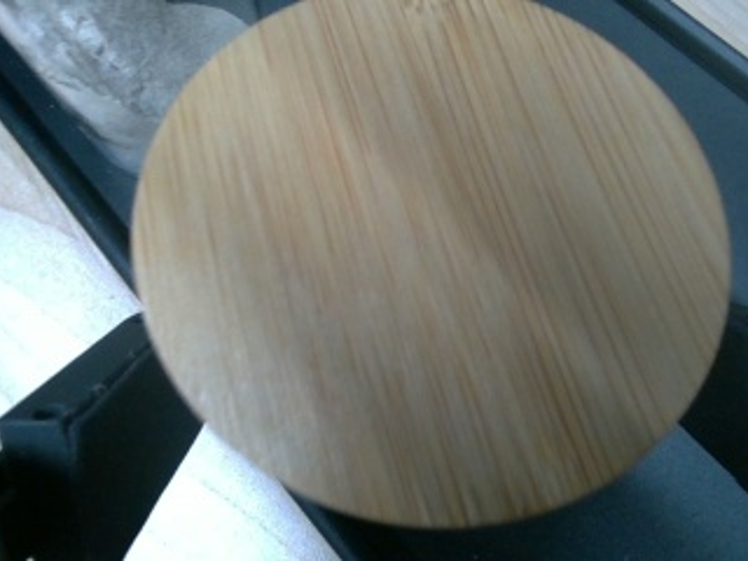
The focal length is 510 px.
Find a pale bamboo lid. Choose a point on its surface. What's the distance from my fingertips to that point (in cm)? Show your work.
Where the fingertips would meet: pixel (429, 310), depth: about 11.2 cm
Pale bamboo lid: pixel (433, 265), depth: about 5.6 cm
Ahead = object depth - fingertip depth = 5.6 - 11.2 = -5.6 cm
Right of the fingertips: about -0.4 cm
Down from the fingertips: about -0.8 cm
Straight-line distance = sqrt(ahead^2 + right^2 + down^2) = sqrt((-5.6)^2 + (-0.4)^2 + (-0.8)^2) = 5.7 cm
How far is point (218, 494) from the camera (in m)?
0.14
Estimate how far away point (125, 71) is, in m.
0.12
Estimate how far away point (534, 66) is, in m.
0.07
